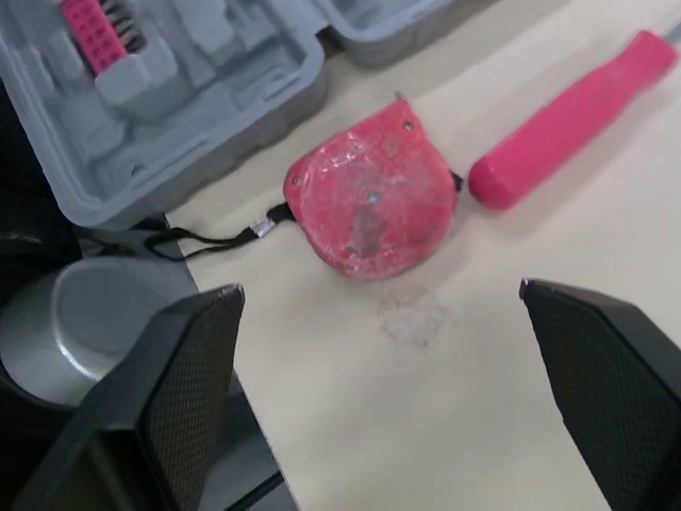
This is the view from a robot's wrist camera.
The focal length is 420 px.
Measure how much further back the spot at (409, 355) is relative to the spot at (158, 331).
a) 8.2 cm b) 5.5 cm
a) 8.2 cm
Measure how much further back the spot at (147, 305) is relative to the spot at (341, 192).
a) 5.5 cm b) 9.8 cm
b) 9.8 cm
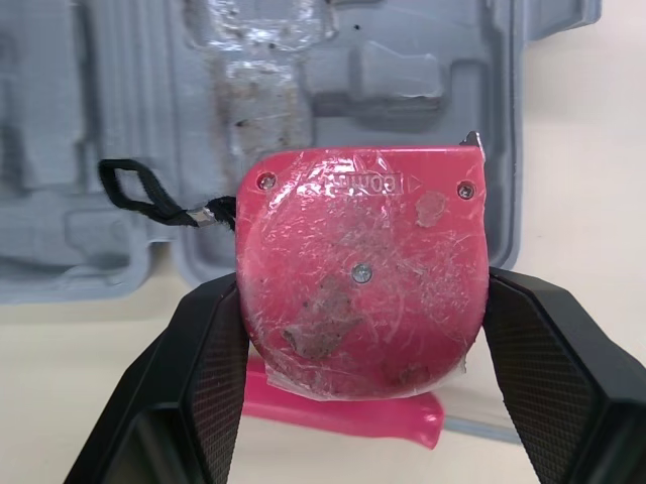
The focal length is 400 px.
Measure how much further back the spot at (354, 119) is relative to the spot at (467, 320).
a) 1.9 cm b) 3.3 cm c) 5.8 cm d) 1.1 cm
c) 5.8 cm
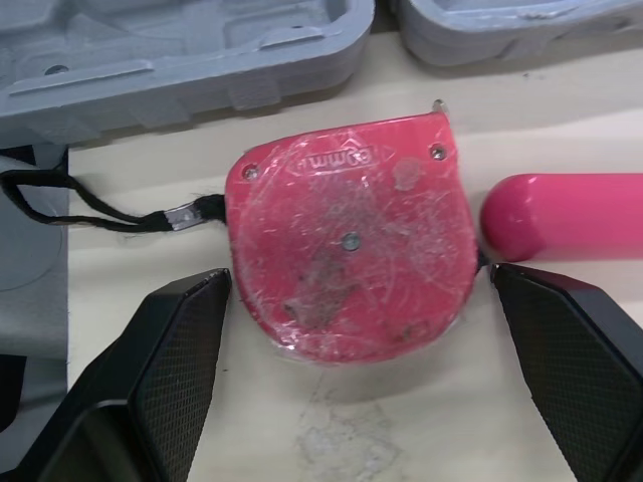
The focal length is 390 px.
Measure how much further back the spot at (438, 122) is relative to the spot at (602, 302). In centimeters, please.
2.5 cm.
